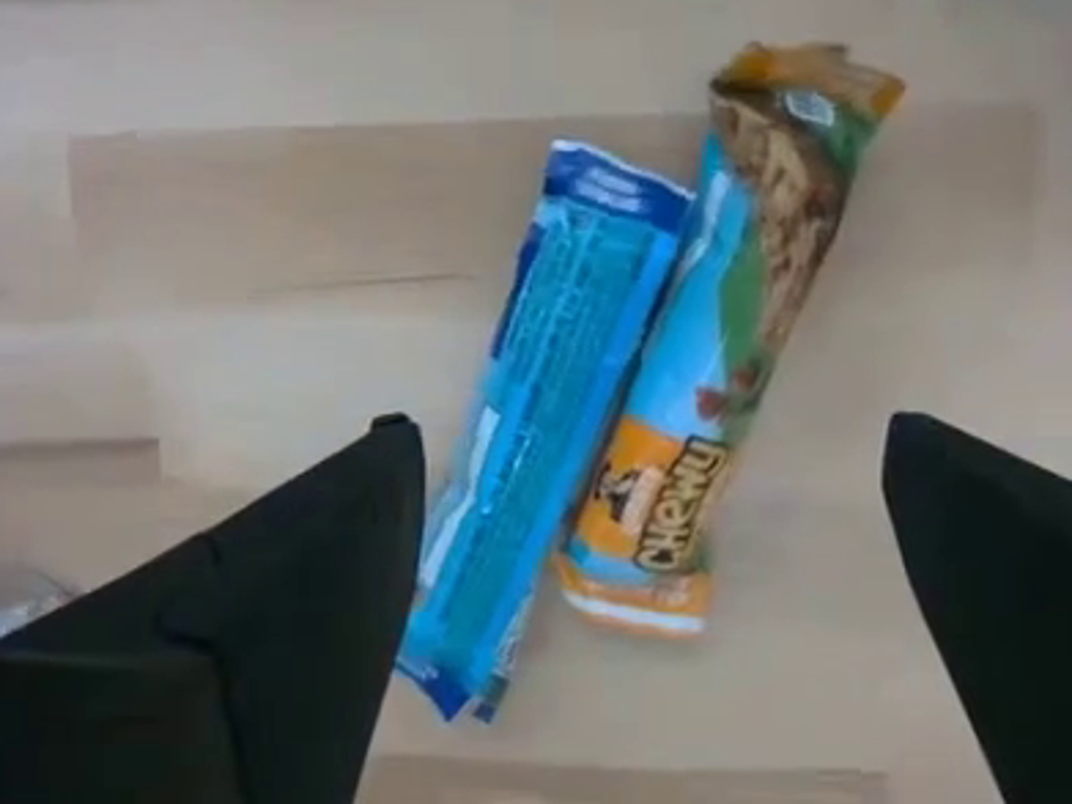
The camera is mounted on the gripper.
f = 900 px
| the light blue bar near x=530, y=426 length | 13.6cm |
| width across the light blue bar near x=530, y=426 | 2.7cm |
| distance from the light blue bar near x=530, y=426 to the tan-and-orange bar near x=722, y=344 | 4.5cm |
